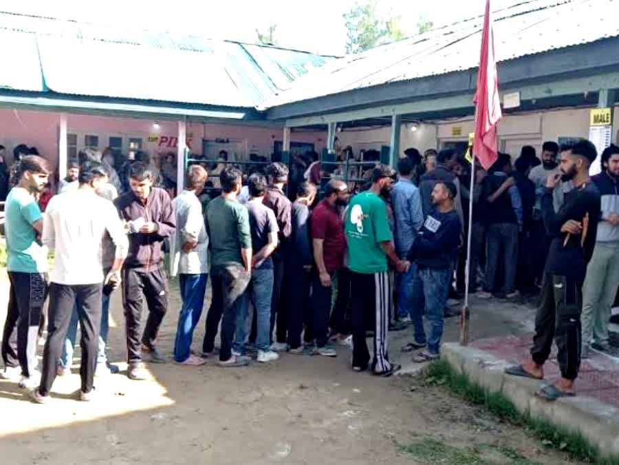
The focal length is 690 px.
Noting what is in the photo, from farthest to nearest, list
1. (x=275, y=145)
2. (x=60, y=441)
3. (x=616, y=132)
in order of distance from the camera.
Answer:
(x=275, y=145) > (x=616, y=132) > (x=60, y=441)

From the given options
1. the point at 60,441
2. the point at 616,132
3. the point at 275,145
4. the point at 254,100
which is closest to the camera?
the point at 60,441

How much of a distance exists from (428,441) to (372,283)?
1741 mm

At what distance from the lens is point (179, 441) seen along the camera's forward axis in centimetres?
457

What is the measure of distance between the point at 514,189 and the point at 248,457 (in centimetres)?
510

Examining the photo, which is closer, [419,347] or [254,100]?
[419,347]

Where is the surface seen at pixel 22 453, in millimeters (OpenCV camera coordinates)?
(-1779, 1368, 4219)

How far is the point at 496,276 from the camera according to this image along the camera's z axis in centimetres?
846

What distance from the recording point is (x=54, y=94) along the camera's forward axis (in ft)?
38.8

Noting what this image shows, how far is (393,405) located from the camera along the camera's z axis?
5.49 metres

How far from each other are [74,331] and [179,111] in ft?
26.1

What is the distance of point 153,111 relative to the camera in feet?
42.2

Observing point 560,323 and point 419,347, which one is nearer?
point 560,323

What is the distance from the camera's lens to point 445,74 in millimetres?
8160

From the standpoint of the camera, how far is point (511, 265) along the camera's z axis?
27.1 ft

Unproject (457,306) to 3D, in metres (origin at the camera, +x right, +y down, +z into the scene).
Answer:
(1.71, 0.86, 8.04)

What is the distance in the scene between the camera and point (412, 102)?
940 centimetres

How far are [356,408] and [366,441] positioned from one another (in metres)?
0.64

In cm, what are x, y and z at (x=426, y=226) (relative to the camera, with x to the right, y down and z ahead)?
(108, -5, 645)

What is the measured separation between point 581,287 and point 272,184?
3.02 metres

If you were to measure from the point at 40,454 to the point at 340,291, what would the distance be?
11.6 ft

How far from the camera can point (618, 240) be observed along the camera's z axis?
5924 mm
